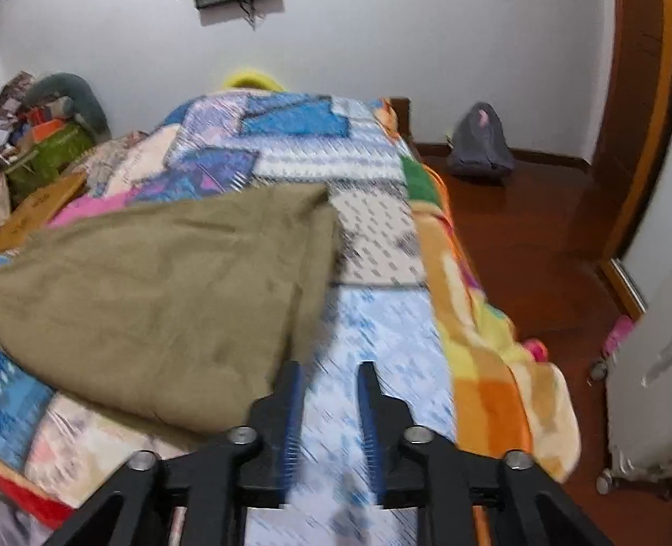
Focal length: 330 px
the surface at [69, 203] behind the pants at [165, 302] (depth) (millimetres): 512
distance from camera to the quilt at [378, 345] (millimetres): 260
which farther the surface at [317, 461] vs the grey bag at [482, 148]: grey bag at [482, 148]
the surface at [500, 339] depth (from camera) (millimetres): 331
